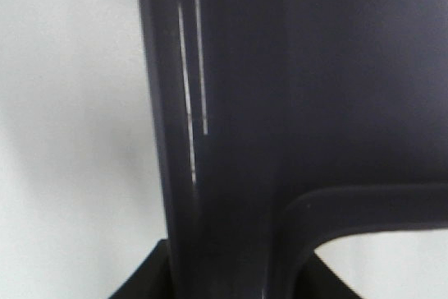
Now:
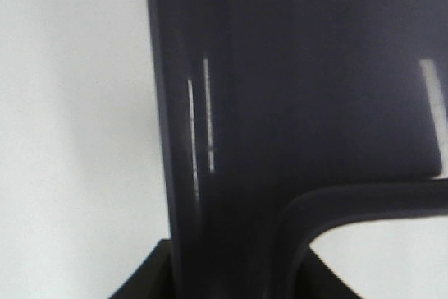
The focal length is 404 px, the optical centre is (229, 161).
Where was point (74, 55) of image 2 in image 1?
[0, 49]
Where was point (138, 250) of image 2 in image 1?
[107, 283]
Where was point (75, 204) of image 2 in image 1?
[24, 233]
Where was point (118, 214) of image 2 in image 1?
[79, 244]
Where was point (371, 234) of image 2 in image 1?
[388, 256]
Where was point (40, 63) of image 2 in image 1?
out of view
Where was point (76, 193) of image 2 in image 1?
[24, 221]
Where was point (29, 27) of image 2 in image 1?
out of view
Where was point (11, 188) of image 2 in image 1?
out of view
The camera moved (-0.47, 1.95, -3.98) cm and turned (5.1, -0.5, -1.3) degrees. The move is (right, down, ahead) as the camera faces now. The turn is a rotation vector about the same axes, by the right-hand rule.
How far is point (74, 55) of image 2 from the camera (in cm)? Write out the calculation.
In image 1: (0, 49)
Lens distortion: small
With the camera's turn undone = (0, 49) rotated by (-5.1, 0.5, 1.3) degrees = (11, 82)
Parallax in x = 11 − 74 = -63 px
Pixels from centre = 11 − 229 = -218 px
Depth = (focal length × move right − pixels from centre × move ahead) / parallax = (404 × (-0.47) − (-218) × (-3.98)) / (-63) = (-189.88 − 867.64) / (-63) = -1057.52 / (-63) = 16.8 cm
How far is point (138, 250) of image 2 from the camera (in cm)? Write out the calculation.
In image 1: (107, 283)
Lens distortion: small
With the camera's turn undone = (107, 283) rotated by (-5.1, 0.5, 1.3) degrees = (104, 320)
Parallax in y = 320 − 250 = 70 px
Pixels from centre = 320 − 161 = 159 px
Depth = (focal length × move down − pixels from centre × move ahead) / parallax = (404 × 1.95 − 159 × (-3.98)) / 70 = (787.8 − (-632.82)) / 70 = 1420.62 / 70 = 20.3 cm
